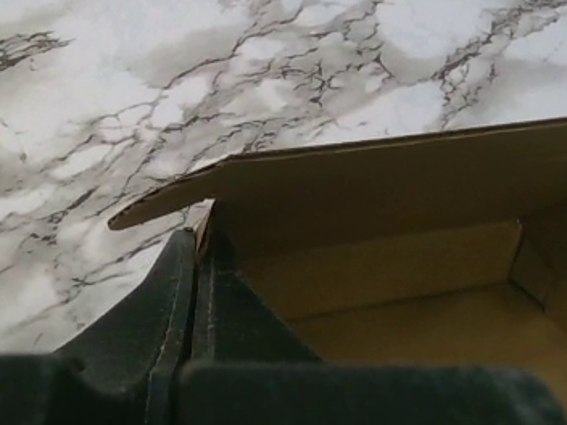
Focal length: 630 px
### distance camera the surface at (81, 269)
about 0.204 meters

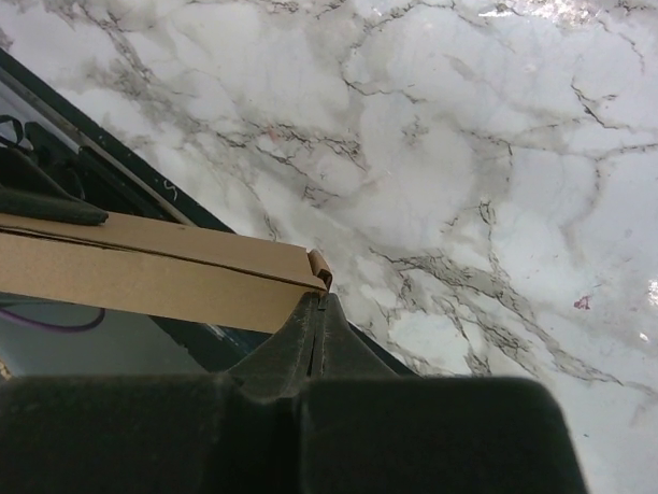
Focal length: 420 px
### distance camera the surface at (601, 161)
about 0.196 meters

